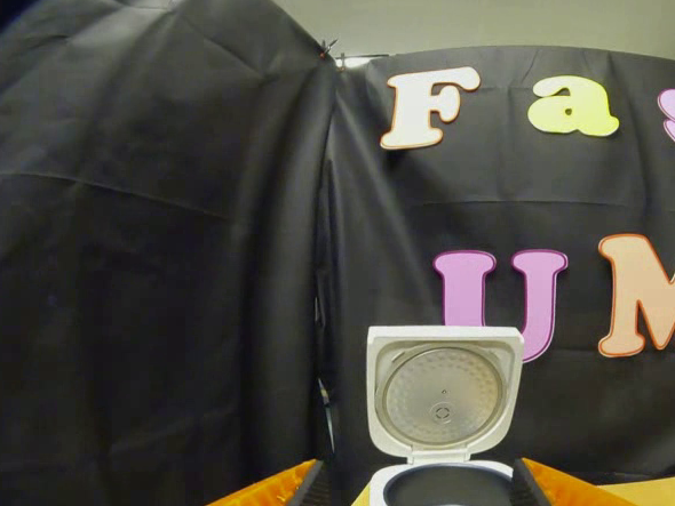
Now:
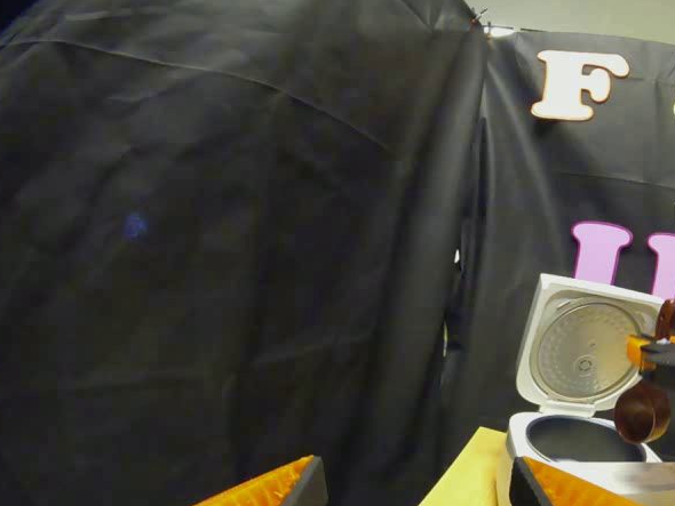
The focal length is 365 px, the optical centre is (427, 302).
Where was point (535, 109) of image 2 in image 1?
[384, 141]
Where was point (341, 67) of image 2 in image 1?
[147, 141]
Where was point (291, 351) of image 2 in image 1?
[144, 434]
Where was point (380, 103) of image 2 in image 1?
[196, 168]
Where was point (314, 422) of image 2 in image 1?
[199, 491]
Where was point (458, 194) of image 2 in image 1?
[304, 245]
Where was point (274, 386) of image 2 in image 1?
[137, 469]
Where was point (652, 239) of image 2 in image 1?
[517, 259]
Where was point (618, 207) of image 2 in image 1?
[478, 231]
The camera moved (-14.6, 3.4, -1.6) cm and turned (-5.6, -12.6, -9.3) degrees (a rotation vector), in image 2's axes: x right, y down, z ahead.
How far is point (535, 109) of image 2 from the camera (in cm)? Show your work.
Same point in image 1: (384, 141)
Lens distortion: too large to triangulate
Depth ≈ 89.7 cm
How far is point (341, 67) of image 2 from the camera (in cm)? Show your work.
Same point in image 1: (147, 141)
Lens distortion: too large to triangulate
Depth ≈ 43.0 cm
